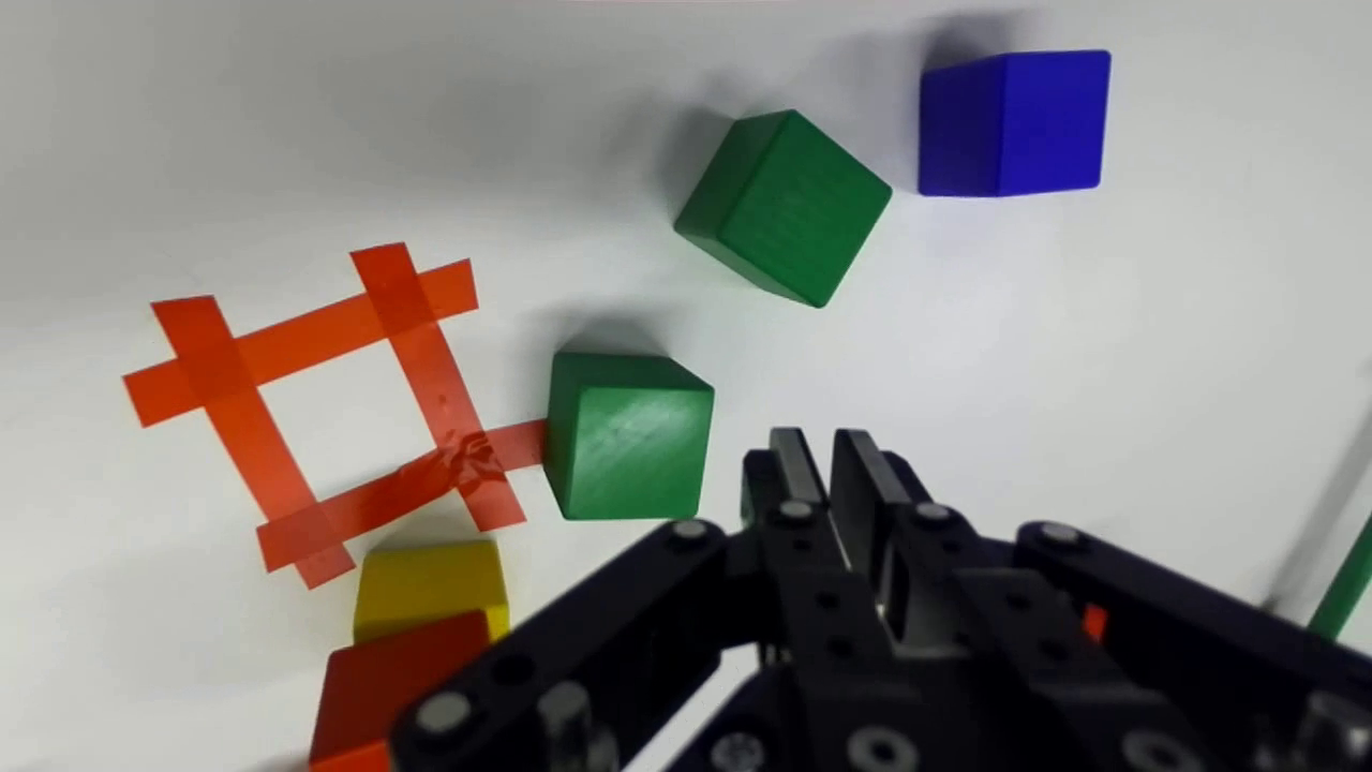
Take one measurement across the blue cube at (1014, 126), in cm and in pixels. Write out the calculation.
True size ≈ 4.9 cm
Edges: (1014, 53), (1014, 194)
Size in the image = 194 − 53 = 141 px
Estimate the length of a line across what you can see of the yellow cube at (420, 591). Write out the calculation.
True size ≈ 5.0 cm
Edges: (358, 593), (505, 590)
Size in the image = √((505 − 358)² + (593 − 590)²) = 147 px
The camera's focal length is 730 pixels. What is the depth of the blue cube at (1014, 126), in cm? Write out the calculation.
Depth = focal length × true size / size in the image = 730 × 4.9 / 141 = 25.4 cm
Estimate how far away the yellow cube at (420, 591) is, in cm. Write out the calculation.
Depth = focal length × true size / size in the image = 730 × 5.0 / 147 = 24.8 cm
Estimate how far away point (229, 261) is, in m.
0.24
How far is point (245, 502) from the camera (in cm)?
26.3
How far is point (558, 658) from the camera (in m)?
0.09
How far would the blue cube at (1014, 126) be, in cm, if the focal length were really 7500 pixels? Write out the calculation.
Depth = focal length × true size / size in the image = 7500 × 4.9 / 141 = 260.6 cm
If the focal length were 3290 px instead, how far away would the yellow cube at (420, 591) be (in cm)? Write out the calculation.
Depth = focal length × true size / size in the image = 3290 × 5.0 / 147 = 111.9 cm
